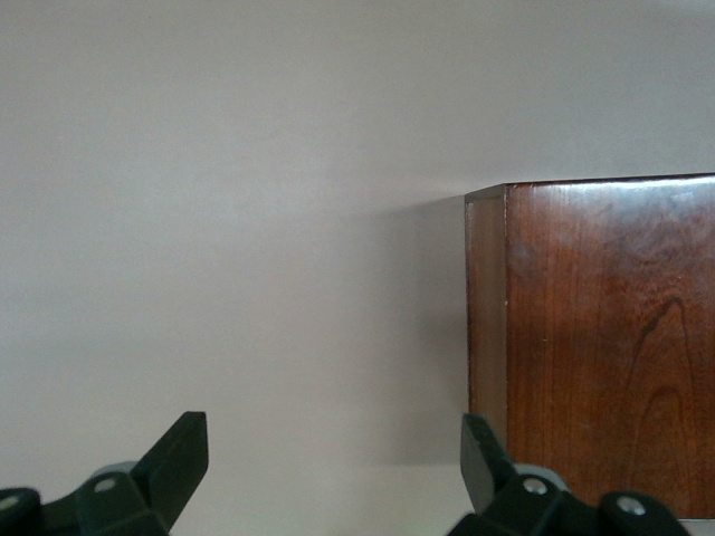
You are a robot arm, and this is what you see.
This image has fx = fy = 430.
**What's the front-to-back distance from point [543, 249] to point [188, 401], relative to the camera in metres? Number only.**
0.272

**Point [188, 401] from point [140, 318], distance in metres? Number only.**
0.148

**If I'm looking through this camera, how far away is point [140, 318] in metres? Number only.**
0.662

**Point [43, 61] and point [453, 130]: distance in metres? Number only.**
0.596

